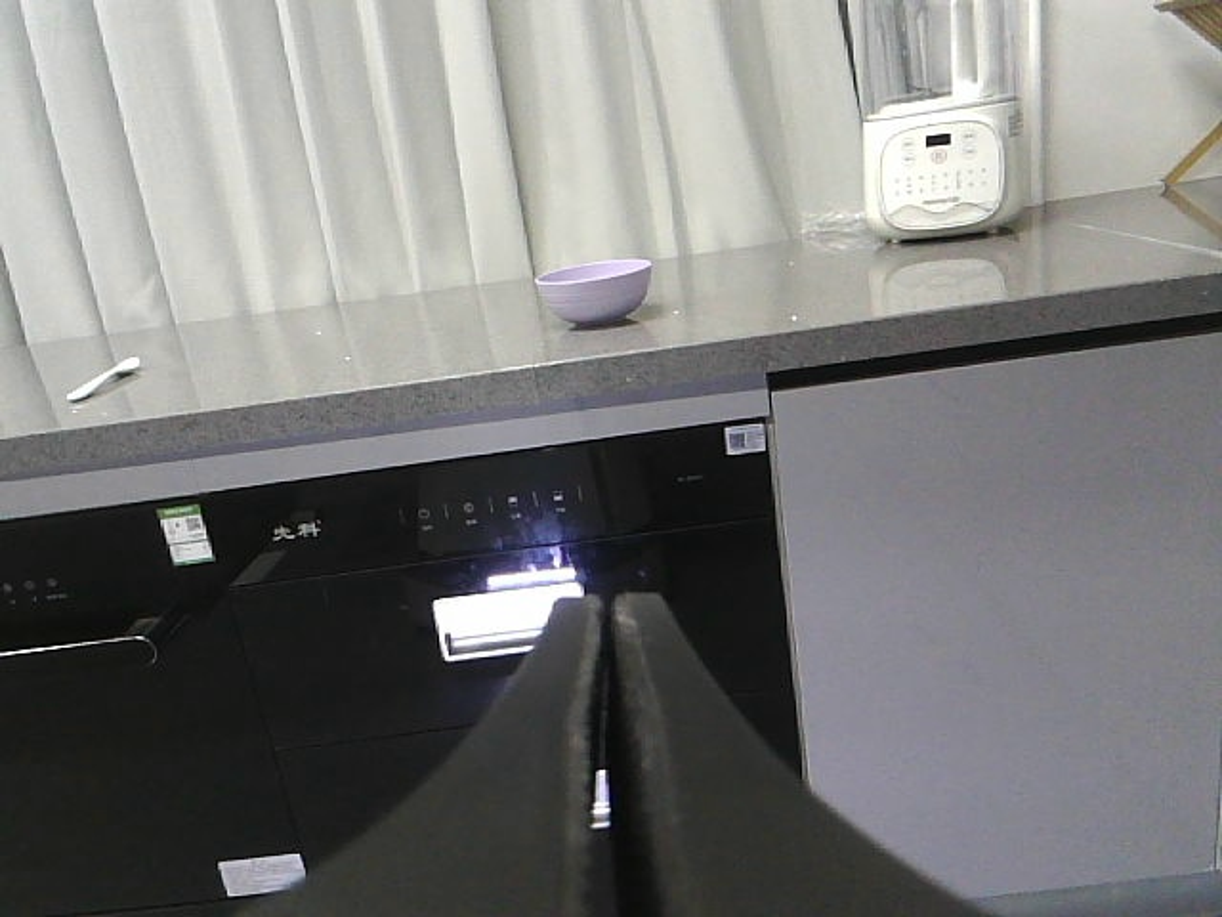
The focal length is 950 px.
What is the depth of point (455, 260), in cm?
153.7
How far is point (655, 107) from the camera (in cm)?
147.5
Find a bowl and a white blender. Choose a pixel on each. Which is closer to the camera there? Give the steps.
Bowl: pixel (600, 291), depth ≈ 101.2 cm
White blender: pixel (944, 151), depth ≈ 120.8 cm
Depths: 101.2 < 120.8
Answer: bowl
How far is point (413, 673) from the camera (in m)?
1.05
